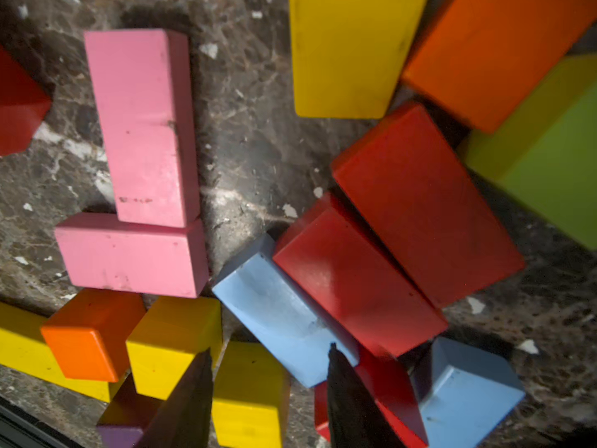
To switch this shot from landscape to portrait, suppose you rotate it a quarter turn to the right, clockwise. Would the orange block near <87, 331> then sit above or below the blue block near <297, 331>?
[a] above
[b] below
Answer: a
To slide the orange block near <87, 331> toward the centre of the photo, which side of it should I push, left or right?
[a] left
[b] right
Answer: a
